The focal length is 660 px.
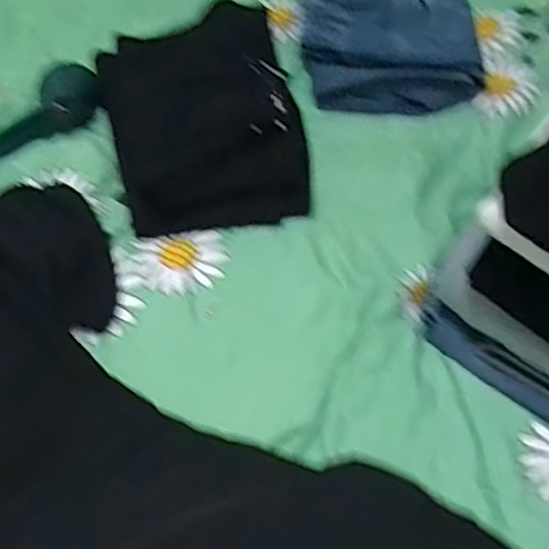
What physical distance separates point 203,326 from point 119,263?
111 millimetres

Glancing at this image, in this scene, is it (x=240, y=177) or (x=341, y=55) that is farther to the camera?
(x=341, y=55)

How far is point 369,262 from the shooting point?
0.690 meters

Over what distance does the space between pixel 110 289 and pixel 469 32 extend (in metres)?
0.537

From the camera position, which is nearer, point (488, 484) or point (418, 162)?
point (488, 484)

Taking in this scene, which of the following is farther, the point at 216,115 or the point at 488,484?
the point at 216,115

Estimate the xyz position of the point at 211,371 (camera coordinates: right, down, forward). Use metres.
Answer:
(-0.060, 0.092, 0.632)

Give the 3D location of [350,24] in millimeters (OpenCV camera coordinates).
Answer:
(92, -305, 799)

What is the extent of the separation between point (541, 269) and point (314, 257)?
0.784 ft

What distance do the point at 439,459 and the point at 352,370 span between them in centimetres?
11.2

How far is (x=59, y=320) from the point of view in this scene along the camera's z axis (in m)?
0.640

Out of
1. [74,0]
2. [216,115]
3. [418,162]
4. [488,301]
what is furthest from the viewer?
[74,0]

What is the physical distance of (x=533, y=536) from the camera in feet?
1.898

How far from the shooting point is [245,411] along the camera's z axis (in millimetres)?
617

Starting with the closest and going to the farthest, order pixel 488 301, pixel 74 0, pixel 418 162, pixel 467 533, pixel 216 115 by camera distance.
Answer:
pixel 467 533, pixel 488 301, pixel 216 115, pixel 418 162, pixel 74 0

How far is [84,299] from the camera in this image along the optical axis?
2.135 feet

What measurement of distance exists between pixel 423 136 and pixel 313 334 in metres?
0.287

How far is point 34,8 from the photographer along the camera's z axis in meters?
0.831

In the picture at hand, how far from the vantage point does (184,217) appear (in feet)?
2.311

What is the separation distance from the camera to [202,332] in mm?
653

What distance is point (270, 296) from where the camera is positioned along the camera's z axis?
2.214ft

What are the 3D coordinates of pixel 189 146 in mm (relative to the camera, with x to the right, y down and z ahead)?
(-88, -133, 680)

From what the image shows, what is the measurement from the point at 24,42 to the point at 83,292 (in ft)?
1.180
